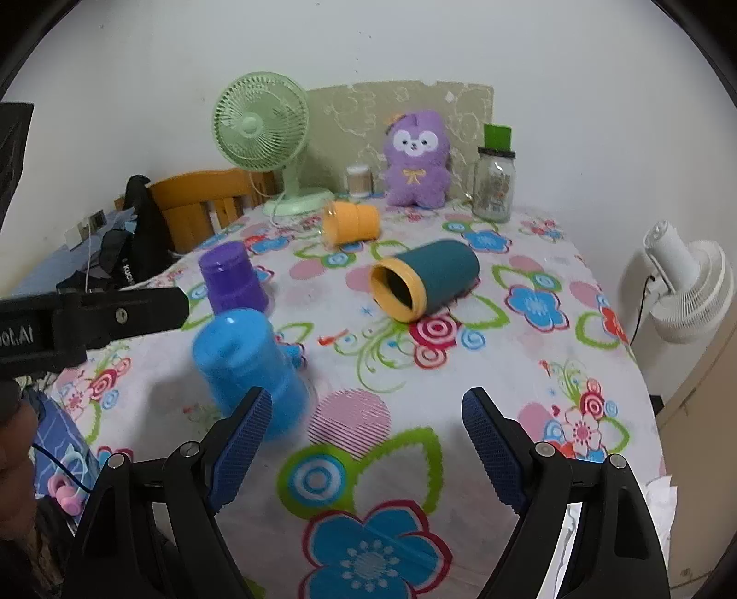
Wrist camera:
Tallying items from right to left across the image, does the green lid get tallied before the orange cup @ (x=346, y=223)?
yes

Suppose a straight sweep across the picture passes the green lid and then the purple cup @ (x=231, y=279). Does it end on the right or left side?
left

Looking from the camera, on which side of the purple cup @ (x=231, y=279) would you fail to find the purple plush toy, left or right?
left

Suppose the picture is drawn on a screen starting at its bottom row. Which shows up first, the green fan or the orange cup @ (x=346, y=223)?
the orange cup

Sorting the green lid and the purple cup @ (x=231, y=279) by pixel row counted from the top, largest first, which ends up first in the list: the purple cup @ (x=231, y=279) or the green lid?
the purple cup

Which would take more copies to span the length of a table: the purple plush toy or the orange cup @ (x=346, y=223)?
the orange cup

